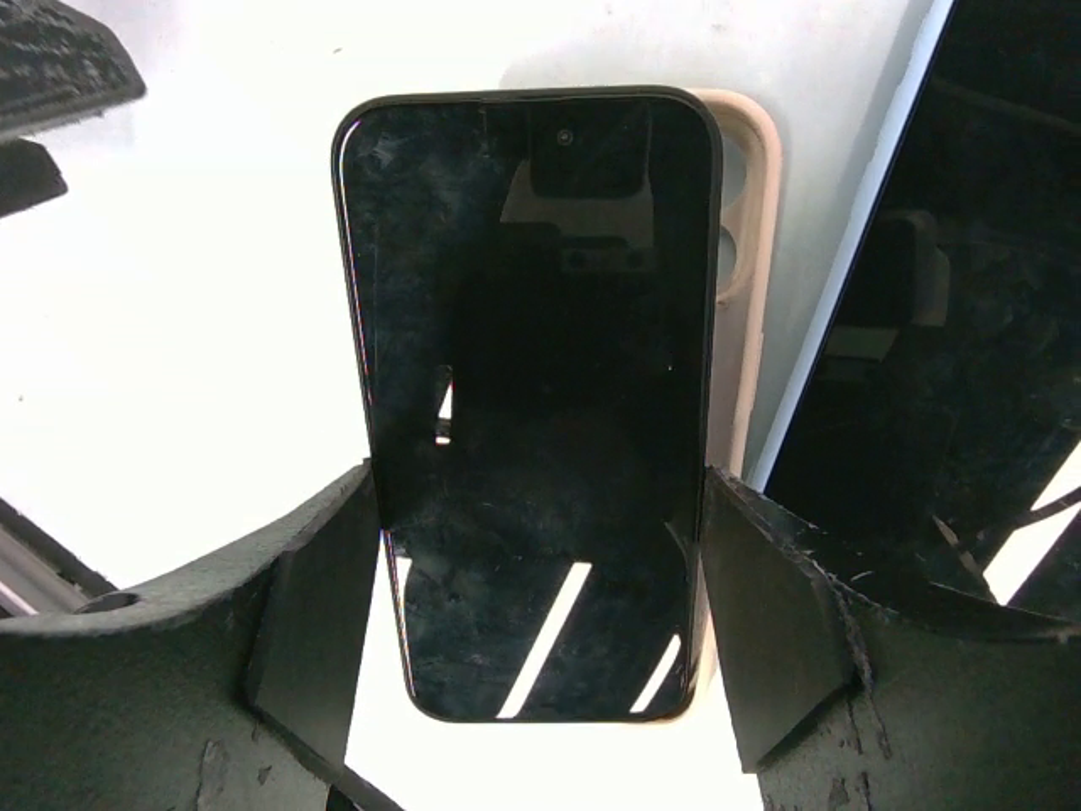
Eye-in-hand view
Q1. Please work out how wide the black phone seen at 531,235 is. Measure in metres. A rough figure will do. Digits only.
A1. 0.07

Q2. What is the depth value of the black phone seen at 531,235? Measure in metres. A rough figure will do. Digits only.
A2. 0.12

